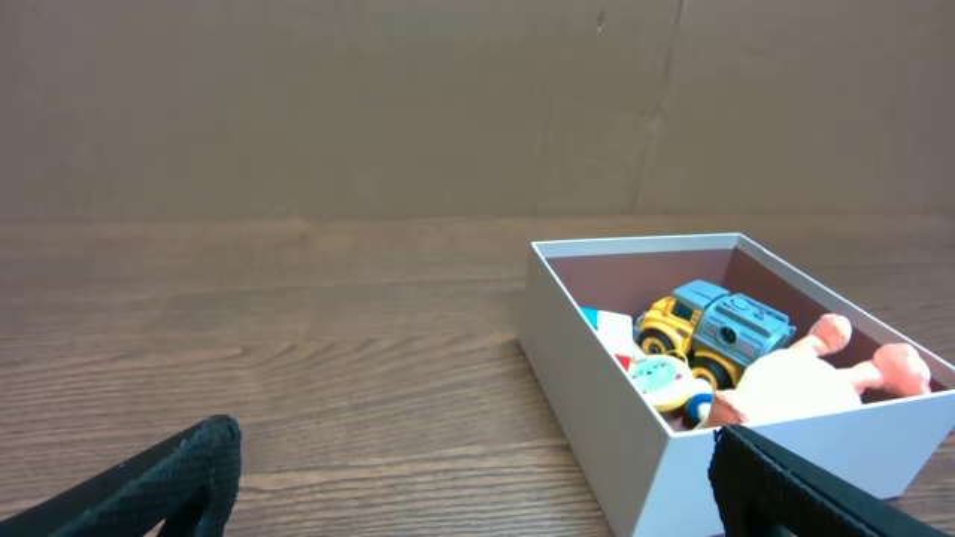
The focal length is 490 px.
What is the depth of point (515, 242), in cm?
57.2
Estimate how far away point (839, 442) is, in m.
0.241
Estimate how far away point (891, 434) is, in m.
0.251
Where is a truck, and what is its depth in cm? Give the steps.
Position in the image: (708, 325)
Edges: (692, 370), (732, 294)
Apparent size = √((732 − 692)² + (370 − 294)²) = 86 px
Actual size ≈ 6.3 cm
Distance from the camera = focal length × actual size ÷ apparent size = 490 × 6.3 ÷ 86 = 35.9 cm
